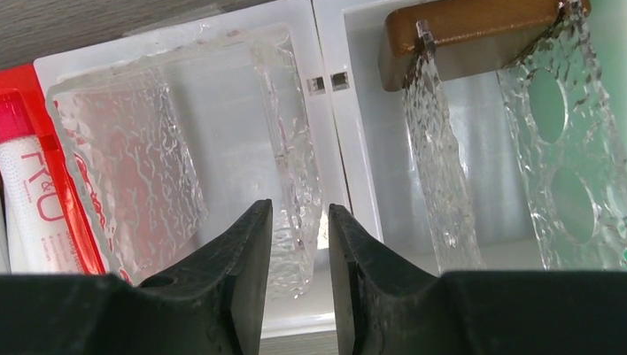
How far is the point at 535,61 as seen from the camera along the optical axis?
0.574 ft

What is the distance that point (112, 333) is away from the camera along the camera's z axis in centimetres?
3.5

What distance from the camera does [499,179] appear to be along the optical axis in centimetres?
23.3

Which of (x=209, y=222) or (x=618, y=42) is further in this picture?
(x=209, y=222)

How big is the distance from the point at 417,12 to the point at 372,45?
1.41 inches

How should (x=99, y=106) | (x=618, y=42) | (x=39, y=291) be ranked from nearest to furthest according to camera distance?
1. (x=39, y=291)
2. (x=618, y=42)
3. (x=99, y=106)

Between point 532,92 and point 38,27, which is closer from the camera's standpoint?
point 532,92

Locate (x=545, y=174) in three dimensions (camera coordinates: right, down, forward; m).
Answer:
(0.113, -0.001, 0.188)

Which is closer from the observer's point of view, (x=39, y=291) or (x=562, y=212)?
(x=39, y=291)

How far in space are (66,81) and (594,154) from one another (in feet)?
0.71

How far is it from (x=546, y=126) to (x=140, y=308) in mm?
193

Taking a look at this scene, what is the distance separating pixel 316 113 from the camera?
6.05 inches

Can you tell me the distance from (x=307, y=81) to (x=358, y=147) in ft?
0.11

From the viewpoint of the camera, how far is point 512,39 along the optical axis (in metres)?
0.16

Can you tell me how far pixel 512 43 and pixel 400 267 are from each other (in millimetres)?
133

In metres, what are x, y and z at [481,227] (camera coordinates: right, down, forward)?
(0.105, 0.031, 0.242)

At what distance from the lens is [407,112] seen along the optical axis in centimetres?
21.3

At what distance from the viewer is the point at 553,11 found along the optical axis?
0.15 m

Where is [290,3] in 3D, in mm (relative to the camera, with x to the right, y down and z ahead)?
(-9, -66, 143)

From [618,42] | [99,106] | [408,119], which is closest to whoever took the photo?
[618,42]

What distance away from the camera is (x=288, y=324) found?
0.725ft

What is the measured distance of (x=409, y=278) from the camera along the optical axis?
0.08 meters

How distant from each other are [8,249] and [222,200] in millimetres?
118
